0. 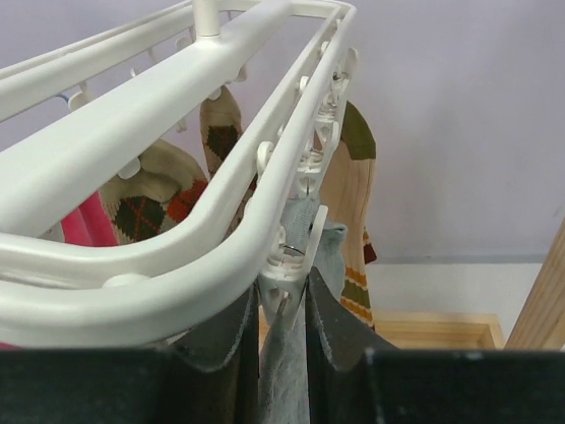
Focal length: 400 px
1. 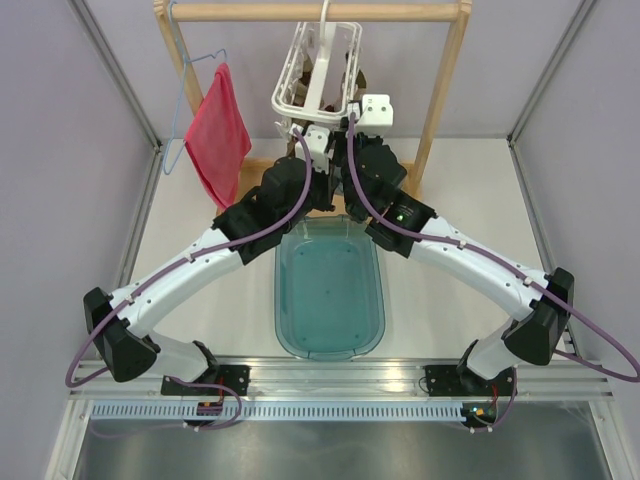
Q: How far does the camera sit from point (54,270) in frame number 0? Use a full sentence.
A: The depth of point (54,270) in frame number 0 is 9.2 cm.
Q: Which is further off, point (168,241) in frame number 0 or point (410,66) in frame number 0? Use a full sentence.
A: Checking point (168,241) in frame number 0 against point (410,66) in frame number 0, the farther from the camera turns out to be point (410,66) in frame number 0.
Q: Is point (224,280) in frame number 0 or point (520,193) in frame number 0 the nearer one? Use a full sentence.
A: Between point (224,280) in frame number 0 and point (520,193) in frame number 0, the lens is nearest to point (224,280) in frame number 0.
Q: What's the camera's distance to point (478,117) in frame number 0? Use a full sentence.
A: The estimated depth of point (478,117) in frame number 0 from the camera is 52.8 cm.
